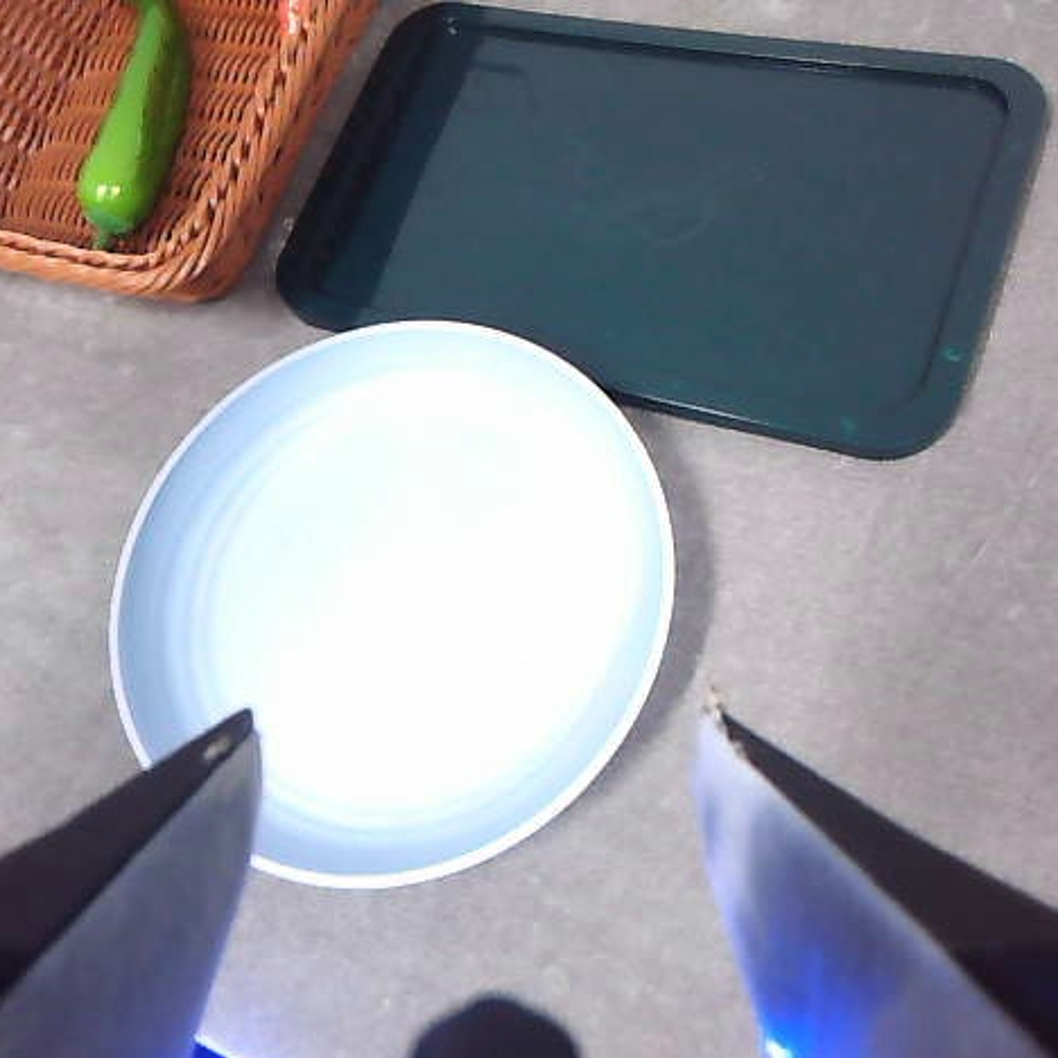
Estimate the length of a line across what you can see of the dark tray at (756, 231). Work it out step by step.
Physical size ≈ 26.9 cm
Edges: (346, 124), (999, 273)
Size in pixels = √((999 − 346)² + (273 − 124)²) = 670 px
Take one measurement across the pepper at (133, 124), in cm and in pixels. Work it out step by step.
Physical size ≈ 3.1 cm
Edges: (106, 116), (178, 137)
Size in pixels = √((178 − 106)² + (137 − 116)²) = 75 px
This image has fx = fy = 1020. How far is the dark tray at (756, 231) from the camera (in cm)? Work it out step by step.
Depth = focal length × physical size ÷ size in pixels = 1020 × 26.9 ÷ 670 = 41.0 cm
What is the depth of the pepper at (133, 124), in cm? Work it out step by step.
Depth = focal length × physical size ÷ size in pixels = 1020 × 3.1 ÷ 75 = 42.2 cm
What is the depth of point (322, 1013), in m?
0.33
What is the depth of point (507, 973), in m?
0.32
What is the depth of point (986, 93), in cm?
37.6
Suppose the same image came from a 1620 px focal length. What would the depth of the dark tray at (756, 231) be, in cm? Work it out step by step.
Depth = focal length × physical size ÷ size in pixels = 1620 × 26.9 ÷ 670 = 65.0 cm
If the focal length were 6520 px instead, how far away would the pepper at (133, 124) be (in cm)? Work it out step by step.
Depth = focal length × physical size ÷ size in pixels = 6520 × 3.1 ÷ 75 = 269.5 cm
